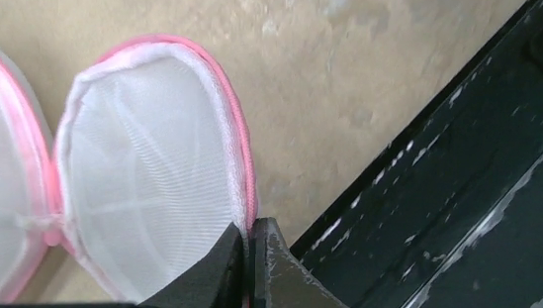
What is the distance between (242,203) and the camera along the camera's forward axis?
0.133 m

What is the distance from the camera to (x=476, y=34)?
0.858 ft

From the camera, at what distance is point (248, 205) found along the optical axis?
0.440 feet

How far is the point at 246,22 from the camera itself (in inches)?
10.56

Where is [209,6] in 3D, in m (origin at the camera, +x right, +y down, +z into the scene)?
(-0.040, -0.094, 0.271)

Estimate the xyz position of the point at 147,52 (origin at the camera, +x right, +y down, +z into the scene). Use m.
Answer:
(-0.049, -0.040, 0.168)

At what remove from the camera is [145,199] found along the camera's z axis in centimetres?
18.4

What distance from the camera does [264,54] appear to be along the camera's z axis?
10.43 inches

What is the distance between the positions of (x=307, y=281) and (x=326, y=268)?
0.157 meters

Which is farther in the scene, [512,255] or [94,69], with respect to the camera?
[512,255]

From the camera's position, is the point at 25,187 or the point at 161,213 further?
the point at 25,187

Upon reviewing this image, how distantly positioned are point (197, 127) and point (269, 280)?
77 mm

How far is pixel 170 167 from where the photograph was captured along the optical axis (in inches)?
6.68

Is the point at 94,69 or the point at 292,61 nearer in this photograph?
the point at 94,69

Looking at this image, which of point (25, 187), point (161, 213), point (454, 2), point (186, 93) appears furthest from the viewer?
point (454, 2)

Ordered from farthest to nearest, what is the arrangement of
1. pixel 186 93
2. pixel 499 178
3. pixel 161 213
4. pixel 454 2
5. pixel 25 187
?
1. pixel 454 2
2. pixel 499 178
3. pixel 25 187
4. pixel 161 213
5. pixel 186 93

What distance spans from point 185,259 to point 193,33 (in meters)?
0.155

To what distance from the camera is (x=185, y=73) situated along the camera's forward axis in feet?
0.511

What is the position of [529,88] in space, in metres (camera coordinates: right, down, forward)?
(0.154, -0.039, 0.250)

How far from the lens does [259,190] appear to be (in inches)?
9.97

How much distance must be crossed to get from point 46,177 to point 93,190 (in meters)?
0.035

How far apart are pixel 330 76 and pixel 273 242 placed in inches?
6.39

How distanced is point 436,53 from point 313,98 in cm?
8.2
